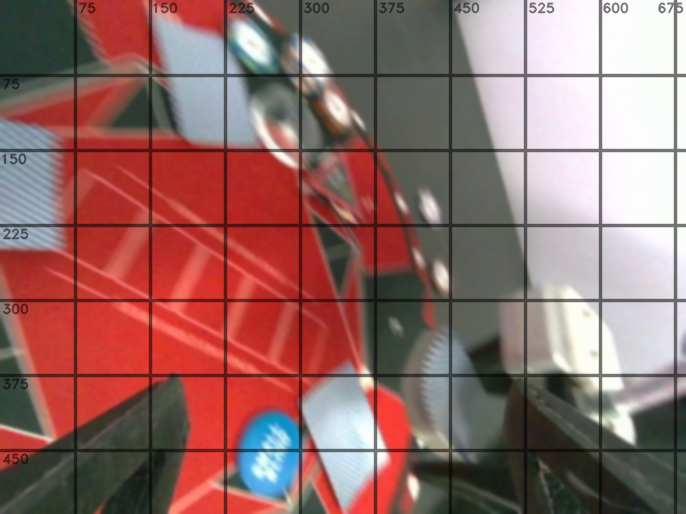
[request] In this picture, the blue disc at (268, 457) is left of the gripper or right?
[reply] Left.
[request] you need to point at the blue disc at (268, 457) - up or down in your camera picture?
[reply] Down.
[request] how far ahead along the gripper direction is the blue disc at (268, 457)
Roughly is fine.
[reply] 0.11 m.
